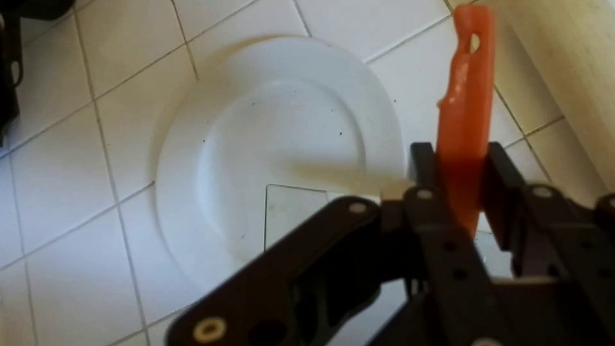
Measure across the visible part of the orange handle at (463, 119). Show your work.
Real span: about 1.7 cm
Edges: (439, 117), (490, 122)
Span in the image = sqrt((490 - 439)^2 + (122 - 117)^2) = 51 px
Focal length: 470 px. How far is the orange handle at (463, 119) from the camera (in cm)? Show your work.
Distance = focal length * real span / span in the image = 470 * 1.7 / 51 = 15.7 cm
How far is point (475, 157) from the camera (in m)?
0.160
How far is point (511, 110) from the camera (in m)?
0.336
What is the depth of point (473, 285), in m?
0.086
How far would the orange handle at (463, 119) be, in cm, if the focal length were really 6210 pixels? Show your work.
Distance = focal length * real span / span in the image = 6210 * 1.7 / 51 = 207.0 cm
